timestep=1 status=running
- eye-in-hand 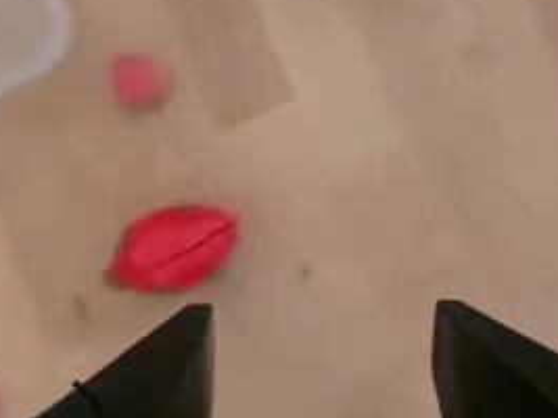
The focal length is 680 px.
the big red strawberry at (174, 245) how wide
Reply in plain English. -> The big red strawberry at (174, 245) is roughly 4.3 cm across.
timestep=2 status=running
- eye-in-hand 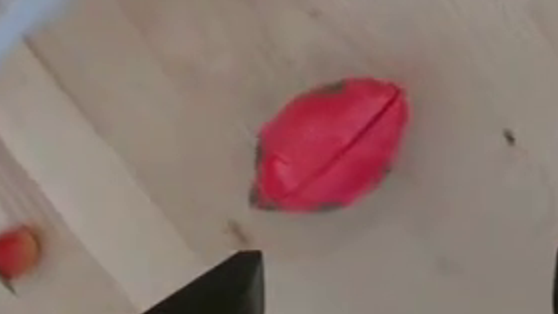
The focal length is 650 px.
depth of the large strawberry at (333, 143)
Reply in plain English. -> The large strawberry at (333, 143) has a depth from the camera of 24.2 cm.
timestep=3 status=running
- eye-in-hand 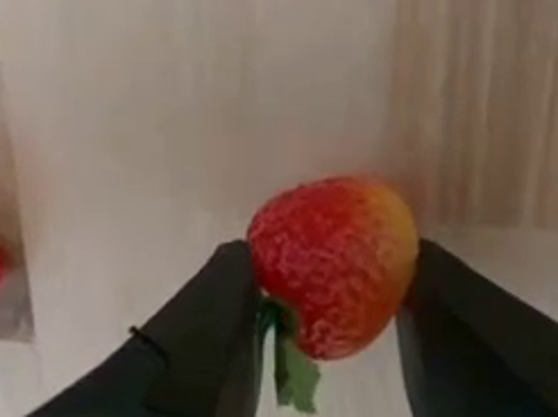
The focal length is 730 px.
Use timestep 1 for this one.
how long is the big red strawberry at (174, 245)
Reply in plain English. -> The estimate for the length of the big red strawberry at (174, 245) is 6.1 cm.
